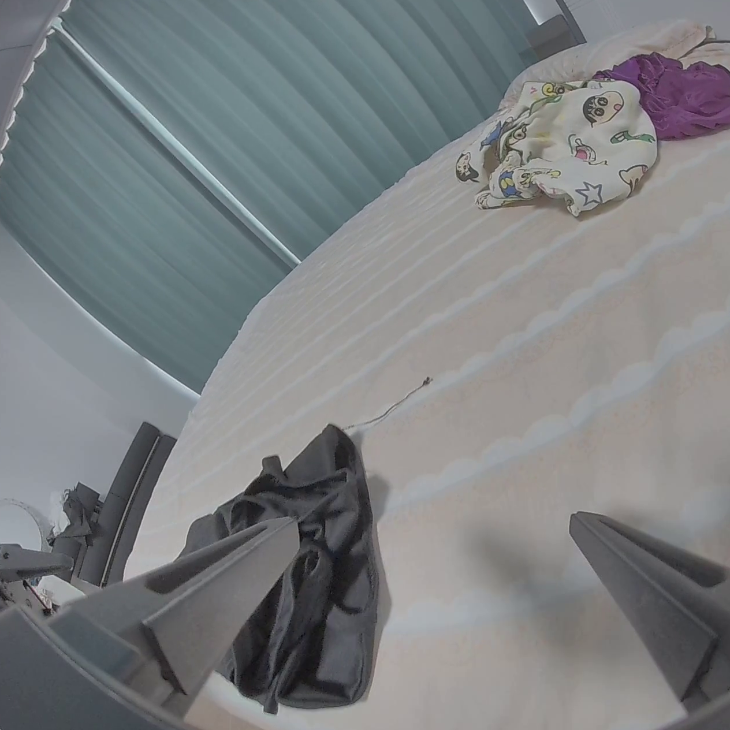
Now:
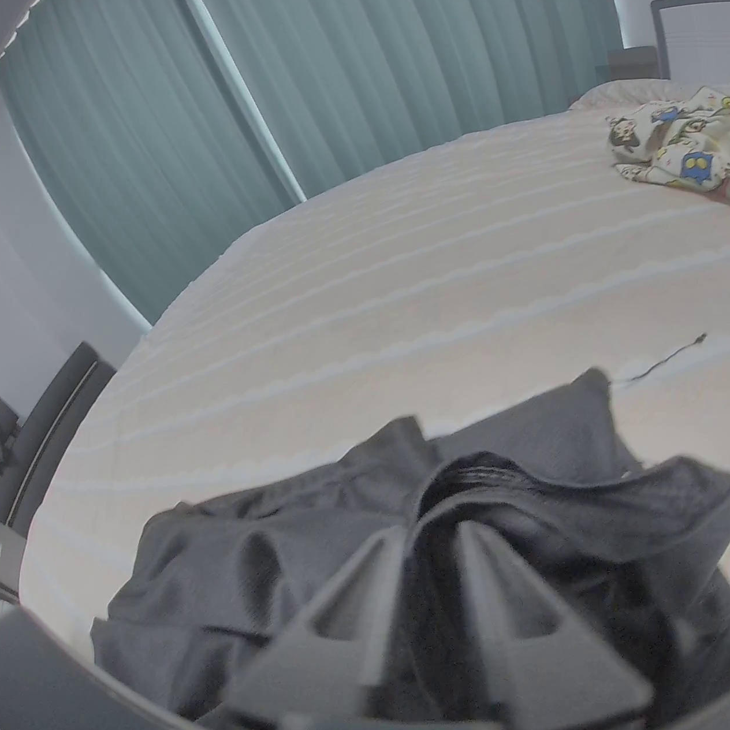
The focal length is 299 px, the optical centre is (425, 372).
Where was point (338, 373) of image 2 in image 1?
[276, 432]
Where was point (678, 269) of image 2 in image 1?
[451, 315]
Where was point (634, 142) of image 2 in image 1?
[474, 173]
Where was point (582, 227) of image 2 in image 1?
[415, 287]
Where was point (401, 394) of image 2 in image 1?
[294, 442]
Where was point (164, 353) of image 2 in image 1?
[203, 427]
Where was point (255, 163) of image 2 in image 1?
[249, 242]
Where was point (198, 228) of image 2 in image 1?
[219, 307]
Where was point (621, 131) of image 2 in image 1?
[461, 168]
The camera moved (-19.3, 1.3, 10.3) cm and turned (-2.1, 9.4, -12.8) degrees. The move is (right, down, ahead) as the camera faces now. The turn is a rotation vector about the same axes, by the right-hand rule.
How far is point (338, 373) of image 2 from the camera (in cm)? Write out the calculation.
Match in image 1: (276, 432)
Lens distortion: too large to triangulate
Estimated depth: about 22.1 cm
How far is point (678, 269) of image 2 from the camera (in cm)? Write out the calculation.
Match in image 1: (451, 315)
Lens distortion: too large to triangulate
Estimated depth: about 17.1 cm
